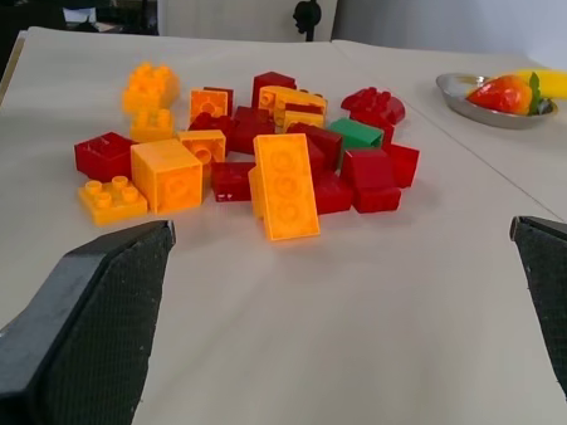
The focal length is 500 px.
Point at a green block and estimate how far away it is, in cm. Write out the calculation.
Pixel: (356, 132)
Edges: (327, 126), (380, 145)
Size in pixels = sqrt((380 - 327)**2 + (145 - 126)**2) = 56 px
Real size ~ 4.5 cm
Depth = focal length * real size / size in pixels = 500 * 4.5 / 56 = 40.2 cm
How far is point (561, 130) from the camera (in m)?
0.582
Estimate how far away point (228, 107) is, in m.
0.444
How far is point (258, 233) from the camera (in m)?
0.313
